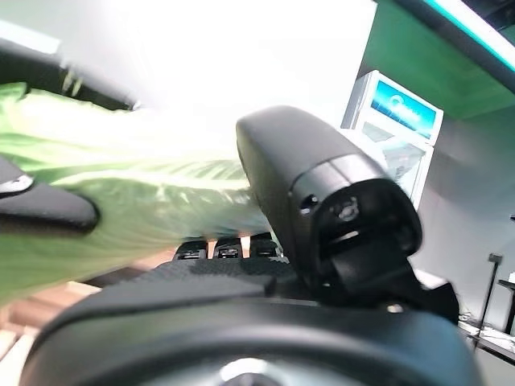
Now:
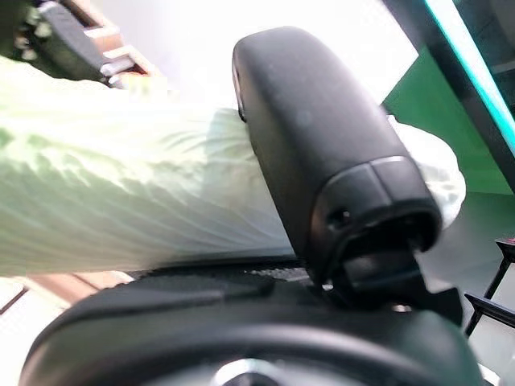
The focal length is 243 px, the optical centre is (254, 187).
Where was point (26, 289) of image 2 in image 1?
hidden
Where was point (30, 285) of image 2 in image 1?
hidden
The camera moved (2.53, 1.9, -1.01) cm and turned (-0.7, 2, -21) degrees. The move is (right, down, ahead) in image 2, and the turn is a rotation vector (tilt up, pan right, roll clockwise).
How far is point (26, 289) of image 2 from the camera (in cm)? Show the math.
Match in image 1: hidden, so can't triangulate
Depth by eye ≈ 45.7 cm
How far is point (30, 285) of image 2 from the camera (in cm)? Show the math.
Match in image 1: hidden, so can't triangulate
Depth by eye ≈ 46.0 cm
